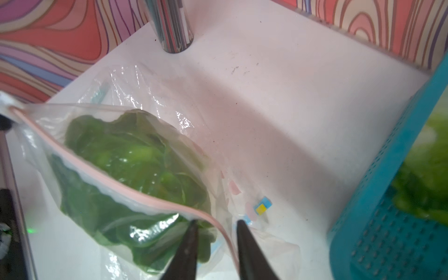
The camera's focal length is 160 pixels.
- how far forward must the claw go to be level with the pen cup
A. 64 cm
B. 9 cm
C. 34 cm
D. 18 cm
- C
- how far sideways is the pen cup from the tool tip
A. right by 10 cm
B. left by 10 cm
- B
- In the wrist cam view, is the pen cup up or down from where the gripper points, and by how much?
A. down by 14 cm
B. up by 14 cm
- B
